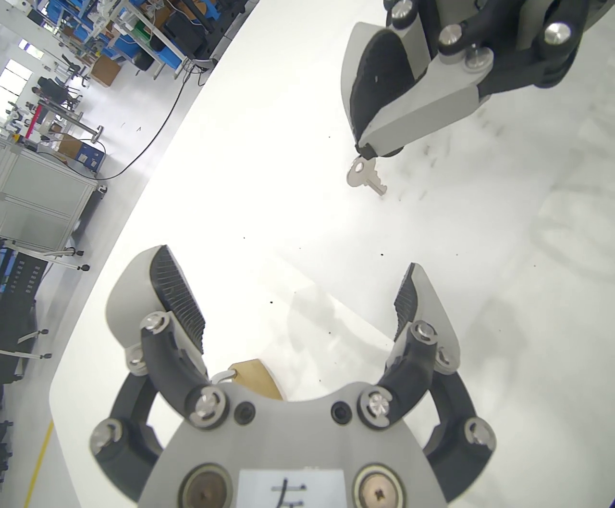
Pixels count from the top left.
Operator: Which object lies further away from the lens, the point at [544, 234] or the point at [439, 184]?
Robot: Given the point at [544, 234] and the point at [439, 184], the farther one from the lens is the point at [439, 184].
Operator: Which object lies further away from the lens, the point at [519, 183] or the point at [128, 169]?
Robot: Given the point at [519, 183] and the point at [128, 169], the farther one from the lens is the point at [128, 169].
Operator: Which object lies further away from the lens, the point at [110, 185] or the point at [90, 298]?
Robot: Given the point at [110, 185] and the point at [90, 298], the farther one from the lens is the point at [110, 185].
